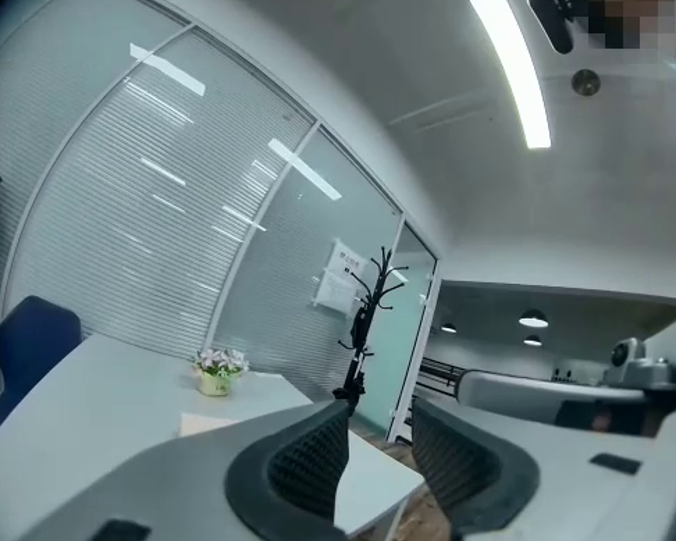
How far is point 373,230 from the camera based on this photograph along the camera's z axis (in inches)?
66.27

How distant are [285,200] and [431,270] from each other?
1.849m

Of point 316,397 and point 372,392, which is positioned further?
point 372,392

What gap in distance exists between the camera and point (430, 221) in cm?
220.7

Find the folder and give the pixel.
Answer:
(216, 423)

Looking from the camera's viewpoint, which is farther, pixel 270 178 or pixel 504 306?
pixel 504 306

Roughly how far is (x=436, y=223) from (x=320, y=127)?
1.646 metres

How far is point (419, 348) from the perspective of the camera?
2100 mm

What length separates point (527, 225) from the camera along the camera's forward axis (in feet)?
5.981

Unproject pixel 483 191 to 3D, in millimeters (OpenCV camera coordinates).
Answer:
(2031, -1216, 2502)

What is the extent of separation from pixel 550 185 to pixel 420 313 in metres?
2.373

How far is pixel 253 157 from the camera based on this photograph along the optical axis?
3.632 ft

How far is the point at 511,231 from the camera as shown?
1.962 m

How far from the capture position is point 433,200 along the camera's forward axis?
2262mm

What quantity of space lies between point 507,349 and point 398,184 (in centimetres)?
529.6

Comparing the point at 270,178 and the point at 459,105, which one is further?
the point at 459,105

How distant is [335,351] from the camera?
1.444 m

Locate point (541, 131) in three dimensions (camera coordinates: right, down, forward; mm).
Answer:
(1382, -1082, 937)
